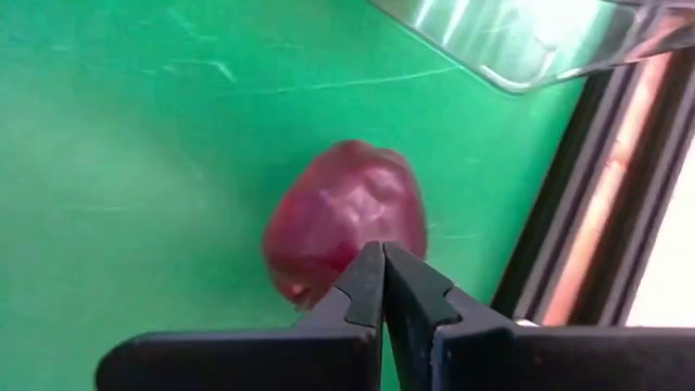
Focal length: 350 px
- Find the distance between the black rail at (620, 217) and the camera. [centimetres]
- 22 cm
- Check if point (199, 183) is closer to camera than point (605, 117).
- Yes
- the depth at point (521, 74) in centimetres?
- 21 cm
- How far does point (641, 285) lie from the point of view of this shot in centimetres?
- 21 cm
